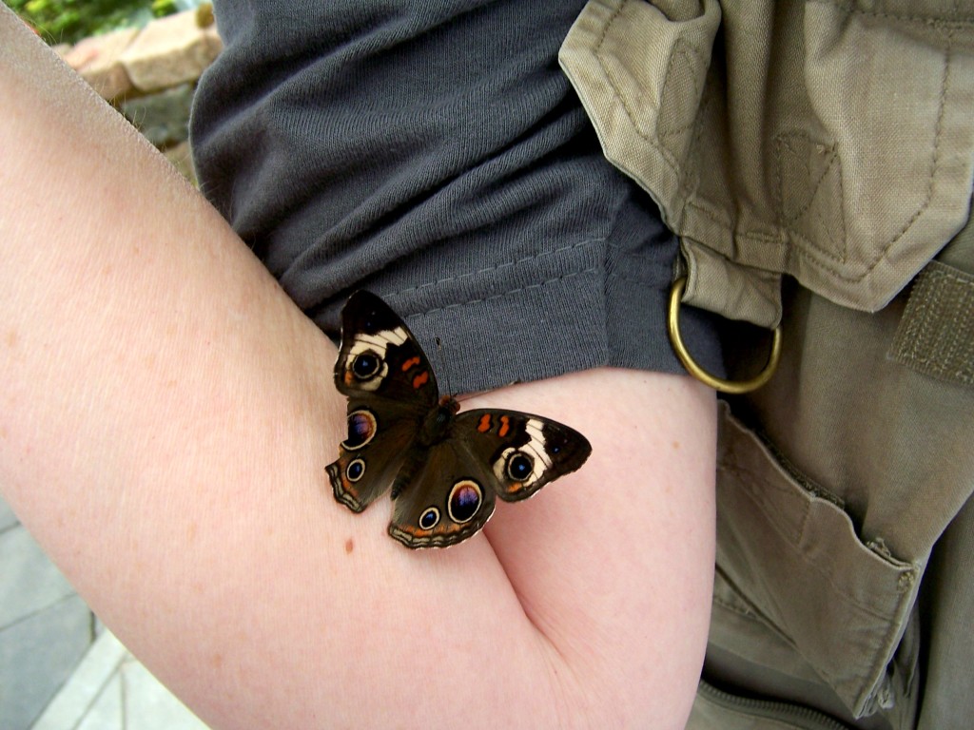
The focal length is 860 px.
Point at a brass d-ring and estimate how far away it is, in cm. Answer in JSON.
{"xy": [700, 371], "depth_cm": 20.3}
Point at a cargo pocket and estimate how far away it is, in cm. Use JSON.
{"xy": [807, 582], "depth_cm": 24.1}
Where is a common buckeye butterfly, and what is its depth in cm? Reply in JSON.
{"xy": [431, 437], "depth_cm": 17.9}
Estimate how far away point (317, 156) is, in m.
0.197
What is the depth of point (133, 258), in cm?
17.0
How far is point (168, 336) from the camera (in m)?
0.169
